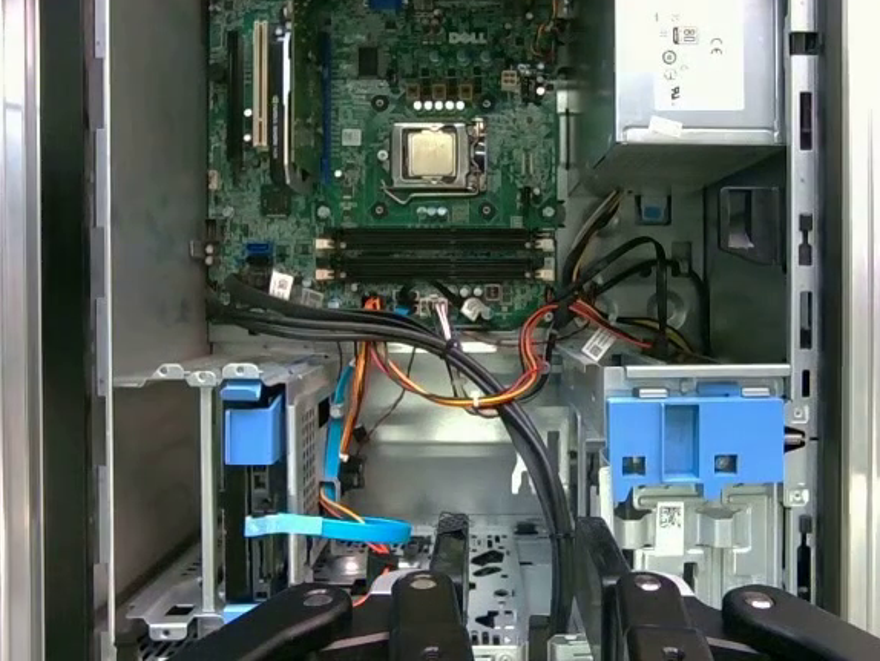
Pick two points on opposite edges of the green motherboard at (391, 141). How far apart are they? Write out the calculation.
Real size ≈ 24.2 cm
Opposite edges: (210, 141), (557, 141)
Size in the image = 557 - 210 = 347 px
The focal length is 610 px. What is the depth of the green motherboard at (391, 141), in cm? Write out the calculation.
Depth = focal length × real size / size in the image = 610 × 24.2 / 347 = 42.5 cm
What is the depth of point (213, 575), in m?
0.288
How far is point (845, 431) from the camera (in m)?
0.270
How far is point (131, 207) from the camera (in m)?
0.333
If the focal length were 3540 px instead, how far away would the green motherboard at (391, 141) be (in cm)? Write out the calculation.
Depth = focal length × real size / size in the image = 3540 × 24.2 / 347 = 246.9 cm
